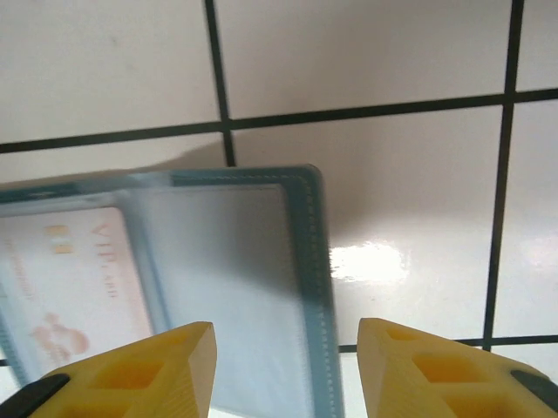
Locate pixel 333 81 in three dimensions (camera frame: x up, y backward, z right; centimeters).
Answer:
(4.6, -12.0, 1.9)

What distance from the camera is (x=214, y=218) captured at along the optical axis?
123 mm

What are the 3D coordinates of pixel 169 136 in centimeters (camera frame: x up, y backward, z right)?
(2.9, -12.9, -4.1)

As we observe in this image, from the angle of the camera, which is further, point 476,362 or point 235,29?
point 235,29

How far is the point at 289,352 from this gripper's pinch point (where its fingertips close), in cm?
4.0

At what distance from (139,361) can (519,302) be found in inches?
5.74

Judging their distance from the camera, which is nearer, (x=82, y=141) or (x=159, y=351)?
(x=159, y=351)

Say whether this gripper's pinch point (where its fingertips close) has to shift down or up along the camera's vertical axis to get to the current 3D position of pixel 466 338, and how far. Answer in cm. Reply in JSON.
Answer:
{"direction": "down", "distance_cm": 2.0}

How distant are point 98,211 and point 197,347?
0.08m

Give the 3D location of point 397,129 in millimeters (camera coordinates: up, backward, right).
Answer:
(30, -123, 42)

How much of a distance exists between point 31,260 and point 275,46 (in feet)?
0.41

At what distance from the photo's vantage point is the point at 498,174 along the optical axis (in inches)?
4.94

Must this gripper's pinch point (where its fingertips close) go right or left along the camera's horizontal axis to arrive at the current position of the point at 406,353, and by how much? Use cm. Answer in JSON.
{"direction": "right", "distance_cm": 2.4}

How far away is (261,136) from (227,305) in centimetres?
6.5

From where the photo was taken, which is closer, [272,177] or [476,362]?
[476,362]

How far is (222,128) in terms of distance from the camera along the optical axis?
0.415 feet

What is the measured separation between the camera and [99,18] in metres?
0.12

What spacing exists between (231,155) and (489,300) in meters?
0.12

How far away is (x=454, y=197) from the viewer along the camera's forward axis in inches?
5.08

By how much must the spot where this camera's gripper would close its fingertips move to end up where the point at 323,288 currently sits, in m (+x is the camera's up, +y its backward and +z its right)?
(0.009, -0.024, 0.013)

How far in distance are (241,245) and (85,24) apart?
94 millimetres

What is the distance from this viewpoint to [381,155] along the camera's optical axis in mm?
126

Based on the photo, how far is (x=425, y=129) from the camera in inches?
4.82

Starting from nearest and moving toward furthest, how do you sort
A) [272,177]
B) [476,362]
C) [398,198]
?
[476,362] < [272,177] < [398,198]

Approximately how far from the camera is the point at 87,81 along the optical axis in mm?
124

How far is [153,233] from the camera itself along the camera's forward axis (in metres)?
0.13

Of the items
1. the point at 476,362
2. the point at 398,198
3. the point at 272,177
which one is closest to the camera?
the point at 476,362
